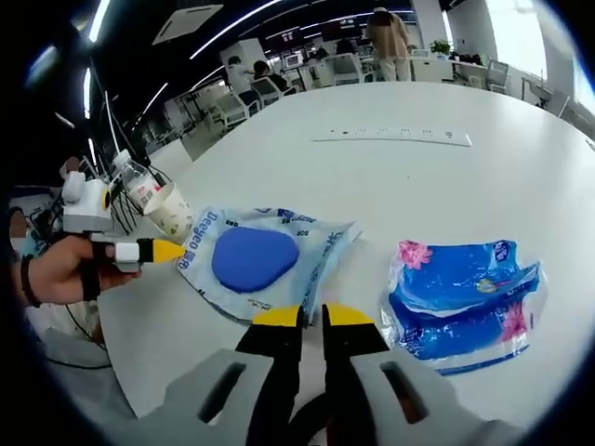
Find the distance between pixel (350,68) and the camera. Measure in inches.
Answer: 73.0 inches
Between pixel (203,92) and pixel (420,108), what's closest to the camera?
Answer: pixel (420,108)
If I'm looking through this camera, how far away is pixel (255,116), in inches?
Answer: 28.7 inches
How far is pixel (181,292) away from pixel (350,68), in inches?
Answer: 103.3 inches
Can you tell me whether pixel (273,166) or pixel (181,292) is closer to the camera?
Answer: pixel (181,292)
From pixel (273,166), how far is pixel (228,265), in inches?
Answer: 7.8 inches
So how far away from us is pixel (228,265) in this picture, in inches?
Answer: 7.4 inches
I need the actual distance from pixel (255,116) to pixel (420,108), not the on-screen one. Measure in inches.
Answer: 24.9 inches
